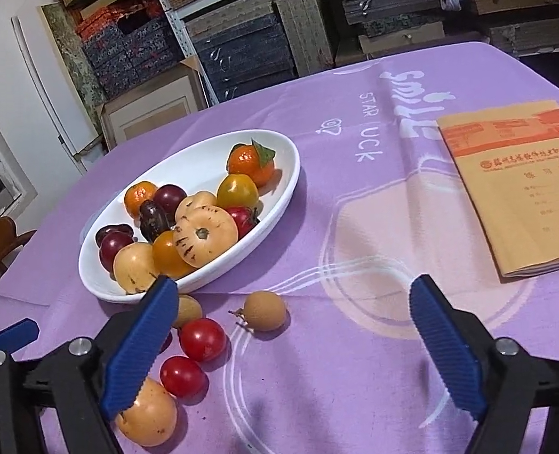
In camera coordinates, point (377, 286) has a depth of 20 cm.
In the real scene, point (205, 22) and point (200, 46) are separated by 11 cm, point to point.
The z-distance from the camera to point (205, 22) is 117 cm.
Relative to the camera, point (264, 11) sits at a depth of 111 cm.
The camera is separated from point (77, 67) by 133 cm.
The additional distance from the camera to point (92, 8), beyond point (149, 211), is 93 cm.
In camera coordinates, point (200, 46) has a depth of 124 cm.
